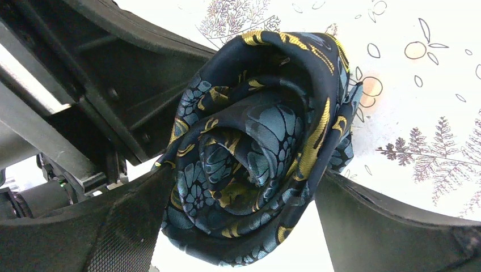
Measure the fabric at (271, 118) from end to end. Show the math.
True size: about 12.1 cm
Opposite edges: (170, 240), (337, 40)
Size in pixels = sqrt((337 - 170)^2 + (240 - 40)^2) = 261 px
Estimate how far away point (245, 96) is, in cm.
11.4
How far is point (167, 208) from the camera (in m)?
0.128
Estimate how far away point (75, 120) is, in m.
0.099
